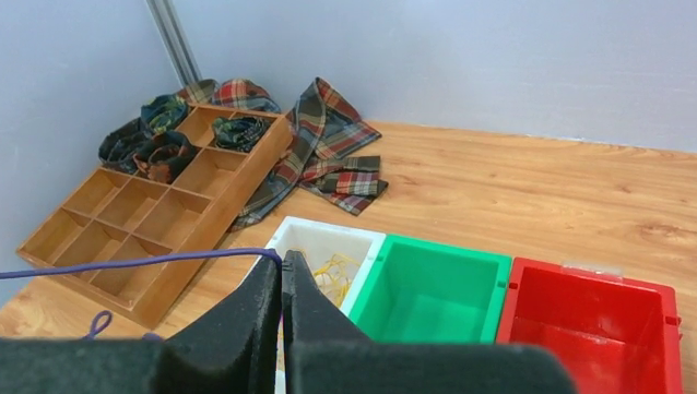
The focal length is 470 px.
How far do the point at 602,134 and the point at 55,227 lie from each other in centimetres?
78.1

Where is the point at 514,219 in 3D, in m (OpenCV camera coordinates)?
(0.197, 0.028, 0.583)

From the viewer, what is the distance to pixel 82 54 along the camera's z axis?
0.700m

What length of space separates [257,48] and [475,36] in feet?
1.200

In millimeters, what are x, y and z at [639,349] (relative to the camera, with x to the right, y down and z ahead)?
(247, 131, 421)

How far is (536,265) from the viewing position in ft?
1.413

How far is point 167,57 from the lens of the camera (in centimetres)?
85.2

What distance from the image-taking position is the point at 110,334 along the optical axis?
0.542 m

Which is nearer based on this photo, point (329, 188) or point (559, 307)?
point (559, 307)

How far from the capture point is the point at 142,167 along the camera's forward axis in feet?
2.147

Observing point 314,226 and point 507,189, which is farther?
point 507,189

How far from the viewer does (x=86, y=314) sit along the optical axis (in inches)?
22.44

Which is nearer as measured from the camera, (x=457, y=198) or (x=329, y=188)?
(x=457, y=198)

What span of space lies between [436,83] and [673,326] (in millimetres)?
441

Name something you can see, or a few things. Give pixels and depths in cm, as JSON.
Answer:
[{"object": "wooden compartment tray", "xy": [162, 199], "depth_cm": 62.2}]

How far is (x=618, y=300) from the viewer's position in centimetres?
41.4

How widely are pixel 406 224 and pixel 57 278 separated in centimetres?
47.9

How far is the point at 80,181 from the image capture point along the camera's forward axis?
728mm
